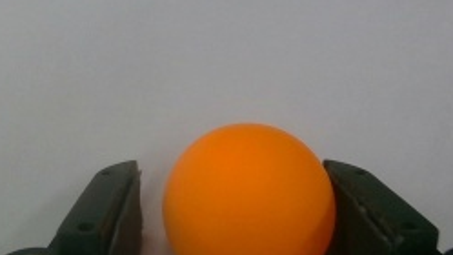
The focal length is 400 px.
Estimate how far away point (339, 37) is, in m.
0.161
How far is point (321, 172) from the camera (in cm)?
7.8
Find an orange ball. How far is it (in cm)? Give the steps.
Position in the image: (248, 192)
Edges: (164, 210), (333, 210)
Span in the image = 333 − 164 = 169 px
True span ≈ 3.3 cm
Depth = focal length × true span ÷ span in the image = 400 × 3.3 ÷ 169 = 7.8 cm
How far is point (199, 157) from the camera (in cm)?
7.6
